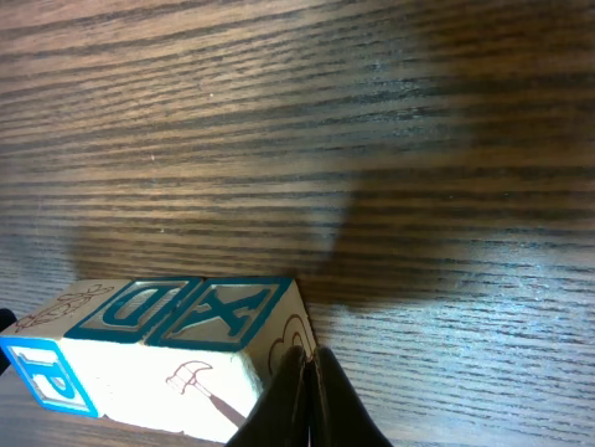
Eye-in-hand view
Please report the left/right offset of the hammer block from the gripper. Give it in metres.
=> 0.036 left
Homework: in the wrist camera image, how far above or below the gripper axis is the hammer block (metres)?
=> 0.005 up
